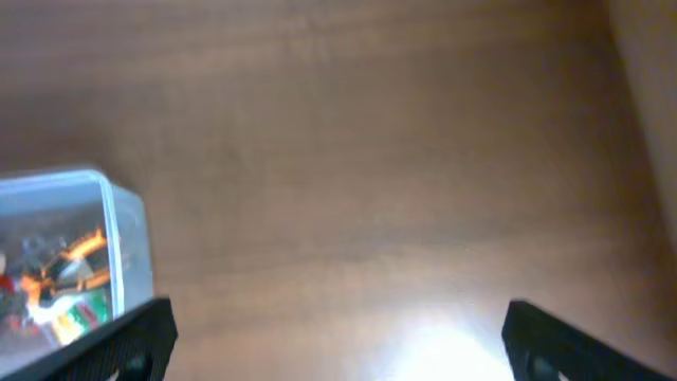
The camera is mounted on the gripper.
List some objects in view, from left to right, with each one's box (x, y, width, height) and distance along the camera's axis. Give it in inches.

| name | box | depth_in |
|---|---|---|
| clear plastic bin | [0, 168, 153, 209] | 14.2 |
| orange and black object | [19, 229, 91, 78] | 13.7 |

